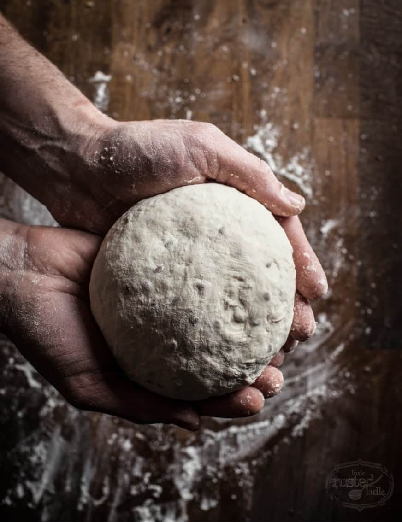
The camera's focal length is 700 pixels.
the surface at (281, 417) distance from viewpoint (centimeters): 63.0
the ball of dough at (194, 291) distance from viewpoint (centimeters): 45.6
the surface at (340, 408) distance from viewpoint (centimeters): 63.4
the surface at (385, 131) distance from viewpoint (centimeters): 66.9
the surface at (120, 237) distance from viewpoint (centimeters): 48.1
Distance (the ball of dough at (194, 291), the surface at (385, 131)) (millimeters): 315
